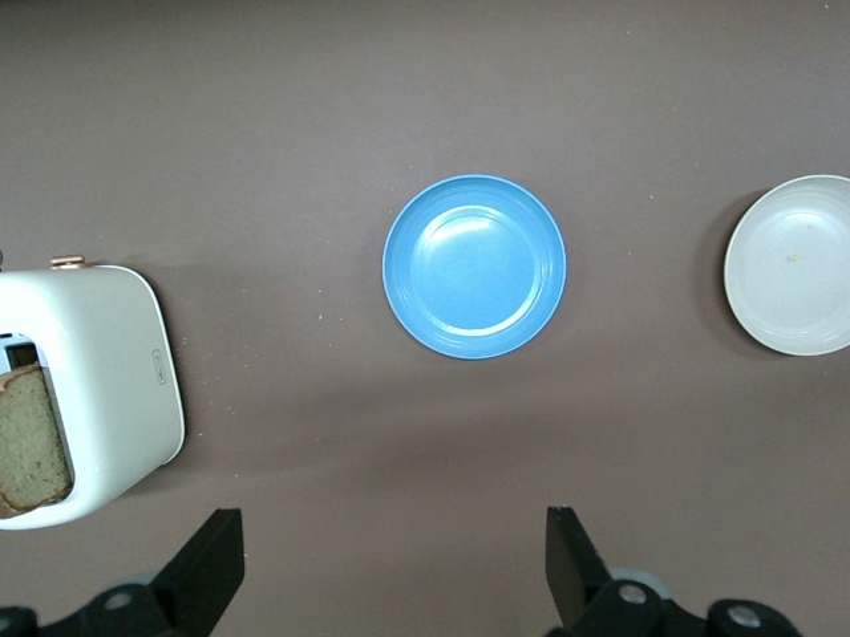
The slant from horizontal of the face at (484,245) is 2 deg.
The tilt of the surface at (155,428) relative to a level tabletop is 90 deg.
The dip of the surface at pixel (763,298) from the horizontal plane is 4 deg.
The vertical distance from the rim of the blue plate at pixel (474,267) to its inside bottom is 1.4 centimetres.
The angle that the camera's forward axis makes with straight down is 6 deg.
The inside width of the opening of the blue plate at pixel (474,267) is 18.4 centimetres.
